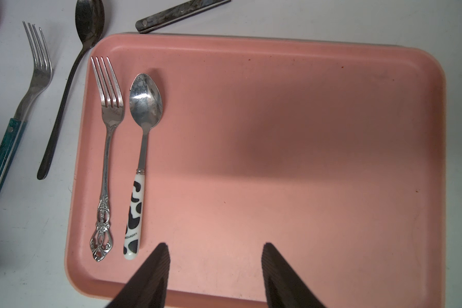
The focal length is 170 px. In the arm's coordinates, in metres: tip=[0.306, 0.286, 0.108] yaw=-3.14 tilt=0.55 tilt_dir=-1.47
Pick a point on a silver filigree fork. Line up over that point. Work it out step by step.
Silver filigree fork: pixel (106, 150)
Spot straight below the gripper: (219, 210)
Offset right in the image ≈ -0.131 m
Offset up in the image ≈ 0.061 m
Image right, in the arm's axes = (cos(yaw), sin(yaw)) = (cos(-3.14), sin(-3.14)) = (-1.000, -0.002)
Image up, in the arm's axes = (-sin(yaw), cos(yaw)) = (0.002, -1.000)
Move = offset right * image right + offset up * image up = -0.131 * (-1.000, -0.002) + 0.061 * (0.002, -1.000) = (0.131, -0.061) m
New position = tip + move = (0.306, 0.286) + (0.131, -0.061) = (0.437, 0.225) m
Distance to move = sqrt(0.131^2 + (-0.061)^2) = 0.145 m
Lined up before moving (within 0.02 m)? 0.145 >= 0.02, so no
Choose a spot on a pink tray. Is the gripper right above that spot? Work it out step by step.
Pink tray: pixel (314, 134)
Spot straight below the gripper: (219, 210)
Offset right in the image ≈ 0.104 m
Offset up in the image ≈ 0.079 m
Image right, in the arm's axes = (cos(yaw), sin(yaw)) = (cos(-3.14), sin(-3.14)) = (-1.000, -0.002)
Image up, in the arm's axes = (-sin(yaw), cos(yaw)) = (0.002, -1.000)
Move = offset right * image right + offset up * image up = 0.104 * (-1.000, -0.002) + 0.079 * (0.002, -1.000) = (-0.104, -0.079) m
New position = tip + move = (0.306, 0.286) + (-0.104, -0.079) = (0.202, 0.207) m
Distance to move = sqrt((-0.104)^2 + (-0.079)^2) = 0.131 m
Lined up (within 0.02 m)? 0.131 >= 0.02, so no
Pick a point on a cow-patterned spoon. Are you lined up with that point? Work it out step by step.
Cow-patterned spoon: pixel (145, 99)
Spot straight below the gripper: (219, 210)
Offset right in the image ≈ -0.081 m
Offset up in the image ≈ 0.111 m
Image right, in the arm's axes = (cos(yaw), sin(yaw)) = (cos(-3.14), sin(-3.14)) = (-1.000, -0.002)
Image up, in the arm's axes = (-sin(yaw), cos(yaw)) = (0.002, -1.000)
Move = offset right * image right + offset up * image up = -0.081 * (-1.000, -0.002) + 0.111 * (0.002, -1.000) = (0.081, -0.111) m
New position = tip + move = (0.306, 0.286) + (0.081, -0.111) = (0.387, 0.175) m
Distance to move = sqrt(0.081^2 + (-0.111)^2) = 0.137 m
Lined up (within 0.02 m)? 0.137 >= 0.02, so no
